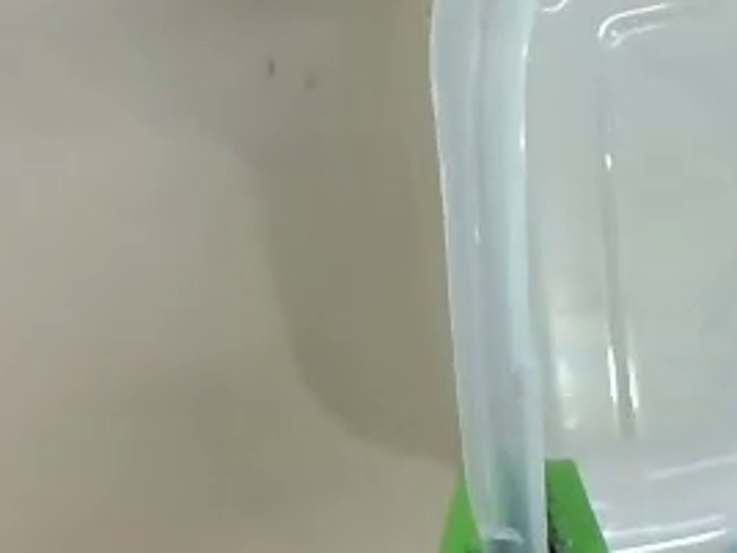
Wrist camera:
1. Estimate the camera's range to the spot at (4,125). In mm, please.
194 mm.
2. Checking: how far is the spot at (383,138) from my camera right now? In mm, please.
209 mm.
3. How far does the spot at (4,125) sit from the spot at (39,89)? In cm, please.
1.1 cm.
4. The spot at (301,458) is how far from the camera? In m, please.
0.231 m.
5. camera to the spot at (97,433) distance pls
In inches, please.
8.7 in.
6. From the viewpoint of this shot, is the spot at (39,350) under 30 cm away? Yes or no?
Yes.
